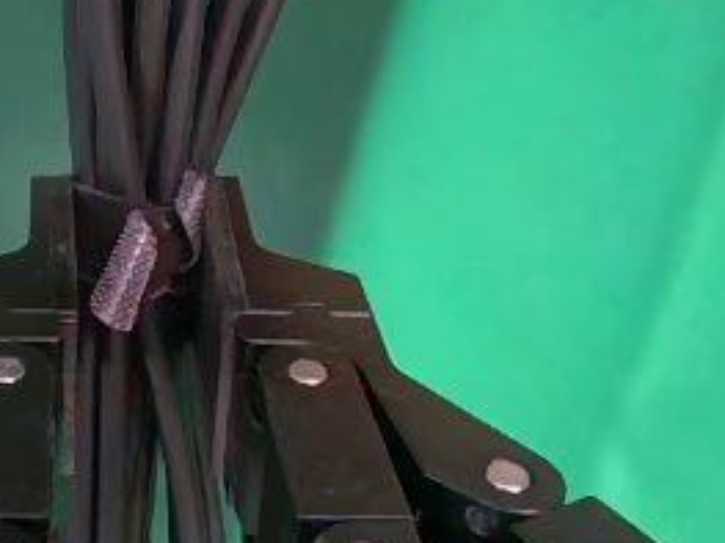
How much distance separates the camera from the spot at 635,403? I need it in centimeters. 40.1
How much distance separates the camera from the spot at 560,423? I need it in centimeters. 41.0
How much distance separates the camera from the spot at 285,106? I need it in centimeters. 43.2
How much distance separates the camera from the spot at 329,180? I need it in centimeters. 42.9
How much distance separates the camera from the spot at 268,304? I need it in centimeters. 13.7
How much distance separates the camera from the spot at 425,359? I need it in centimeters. 42.3
